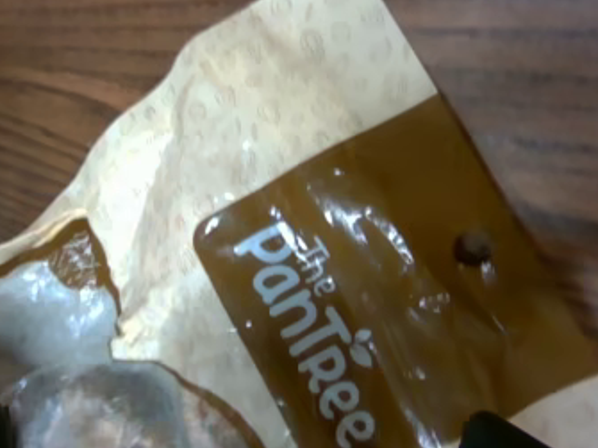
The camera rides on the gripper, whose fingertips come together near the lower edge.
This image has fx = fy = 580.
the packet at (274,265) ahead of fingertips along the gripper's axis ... 5 centimeters
